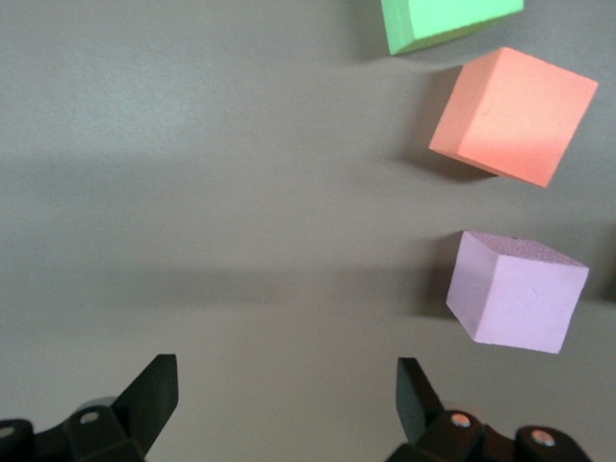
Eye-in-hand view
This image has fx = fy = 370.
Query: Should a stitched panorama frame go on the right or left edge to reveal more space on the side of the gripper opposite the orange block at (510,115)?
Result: left
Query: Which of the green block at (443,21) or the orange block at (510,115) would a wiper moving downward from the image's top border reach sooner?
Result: the green block
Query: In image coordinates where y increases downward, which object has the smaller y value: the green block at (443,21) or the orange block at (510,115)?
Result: the green block
